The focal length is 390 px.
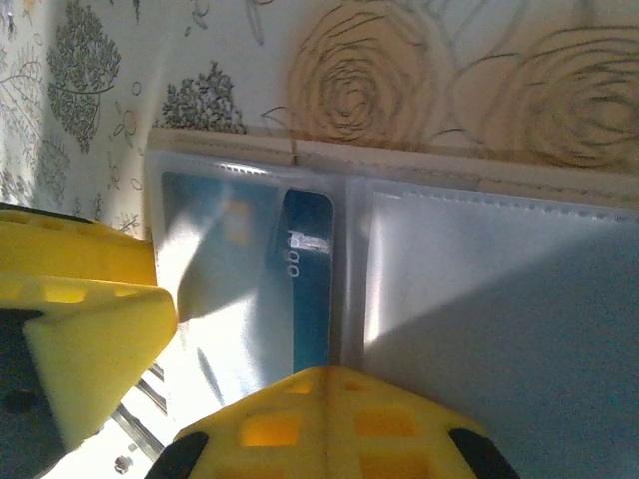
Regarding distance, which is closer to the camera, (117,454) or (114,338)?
(114,338)

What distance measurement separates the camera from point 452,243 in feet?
0.233

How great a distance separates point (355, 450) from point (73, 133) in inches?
7.35

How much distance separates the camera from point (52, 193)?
211 mm

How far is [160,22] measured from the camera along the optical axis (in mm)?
119

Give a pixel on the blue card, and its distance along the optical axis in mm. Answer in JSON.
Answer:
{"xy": [305, 270], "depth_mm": 95}

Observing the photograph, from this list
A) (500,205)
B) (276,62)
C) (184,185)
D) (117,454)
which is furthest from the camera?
(117,454)

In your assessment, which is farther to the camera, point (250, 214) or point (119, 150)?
point (119, 150)

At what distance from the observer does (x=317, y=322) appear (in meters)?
0.096

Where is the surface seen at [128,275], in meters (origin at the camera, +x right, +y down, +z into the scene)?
(-0.072, 0.014, 0.143)

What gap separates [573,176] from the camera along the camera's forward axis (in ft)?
0.195

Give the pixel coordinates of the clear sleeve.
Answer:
(479, 330)

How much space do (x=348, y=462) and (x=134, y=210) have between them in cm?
13.3

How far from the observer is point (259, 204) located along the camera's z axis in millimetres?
101

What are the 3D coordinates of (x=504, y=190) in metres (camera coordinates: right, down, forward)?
(0.031, -0.008, 0.065)

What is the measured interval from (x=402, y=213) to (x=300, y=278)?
3.3cm

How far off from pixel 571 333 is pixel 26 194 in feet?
0.957

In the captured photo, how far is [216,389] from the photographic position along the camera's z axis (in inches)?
5.39

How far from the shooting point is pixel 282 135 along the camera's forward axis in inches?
3.82
